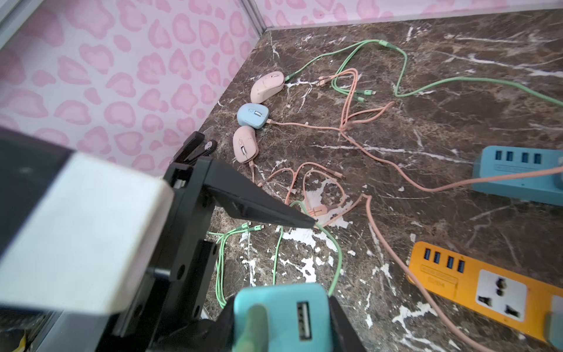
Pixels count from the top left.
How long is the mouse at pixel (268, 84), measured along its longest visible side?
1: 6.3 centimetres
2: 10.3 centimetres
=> 2
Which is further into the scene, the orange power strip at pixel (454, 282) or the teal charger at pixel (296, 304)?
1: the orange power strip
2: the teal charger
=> 1
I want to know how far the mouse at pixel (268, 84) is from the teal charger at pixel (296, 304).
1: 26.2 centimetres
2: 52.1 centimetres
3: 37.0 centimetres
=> 2
